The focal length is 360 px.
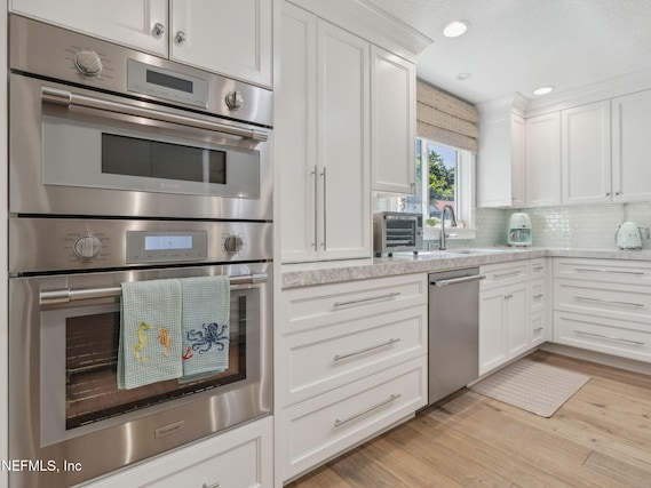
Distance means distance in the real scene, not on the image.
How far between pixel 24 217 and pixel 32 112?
0.25 m

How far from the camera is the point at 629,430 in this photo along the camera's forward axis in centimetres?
201

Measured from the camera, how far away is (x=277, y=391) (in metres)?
1.32

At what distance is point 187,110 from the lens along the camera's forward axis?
1.09 meters

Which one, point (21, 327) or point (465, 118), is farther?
point (465, 118)

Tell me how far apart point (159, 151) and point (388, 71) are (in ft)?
5.44

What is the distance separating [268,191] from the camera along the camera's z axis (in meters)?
1.27

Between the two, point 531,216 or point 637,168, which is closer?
point 637,168

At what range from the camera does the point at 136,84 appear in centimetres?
100

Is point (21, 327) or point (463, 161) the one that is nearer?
point (21, 327)

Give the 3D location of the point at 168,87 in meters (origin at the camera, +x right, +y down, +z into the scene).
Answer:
(-0.47, -0.47, 1.05)

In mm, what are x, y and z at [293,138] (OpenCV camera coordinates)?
(-159, -518, 1750)

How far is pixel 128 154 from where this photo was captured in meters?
1.01

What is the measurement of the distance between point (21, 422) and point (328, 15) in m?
2.08

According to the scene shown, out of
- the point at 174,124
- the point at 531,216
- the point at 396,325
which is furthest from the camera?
the point at 531,216

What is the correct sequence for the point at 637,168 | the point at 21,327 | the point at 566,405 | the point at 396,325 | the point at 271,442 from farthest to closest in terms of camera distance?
the point at 637,168, the point at 566,405, the point at 396,325, the point at 271,442, the point at 21,327

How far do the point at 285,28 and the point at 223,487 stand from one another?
1.93 m

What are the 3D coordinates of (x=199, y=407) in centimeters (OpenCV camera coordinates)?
(-40, 52, 113)

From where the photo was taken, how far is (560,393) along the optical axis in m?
2.47

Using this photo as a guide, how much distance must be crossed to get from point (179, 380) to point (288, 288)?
1.66ft

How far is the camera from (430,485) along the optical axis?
1.57 metres

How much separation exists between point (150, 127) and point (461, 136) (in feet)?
10.2

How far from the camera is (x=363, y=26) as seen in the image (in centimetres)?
206
